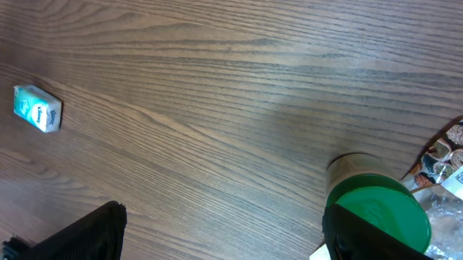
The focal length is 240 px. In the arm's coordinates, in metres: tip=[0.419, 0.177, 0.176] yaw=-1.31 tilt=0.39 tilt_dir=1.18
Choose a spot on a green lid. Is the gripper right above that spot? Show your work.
Green lid: at (383, 203)
Where the gripper would land: (281, 130)
Gap right in the image ≈ 0.082 m
Gap up in the image ≈ -0.030 m
Image right, in the arm's axes = (cos(yaw), sin(yaw)) = (cos(-1.31), sin(-1.31)) = (0.258, -0.966)
Image up, in the arm's axes = (-sin(yaw), cos(yaw)) = (0.966, 0.258)
Move = gap right × image right + gap up × image up = 0.082 × (0.258, -0.966) + (-0.030) × (0.966, 0.258) = (-0.008, -0.087) m
Target = tip + move = (0.419, 0.177) + (-0.008, -0.087) = (0.411, 0.090) m
Distance to move = √((-0.008)² + (-0.087)²) = 0.087 m
Lined up (within 0.02 m)? 0.087 ≥ 0.02, so no
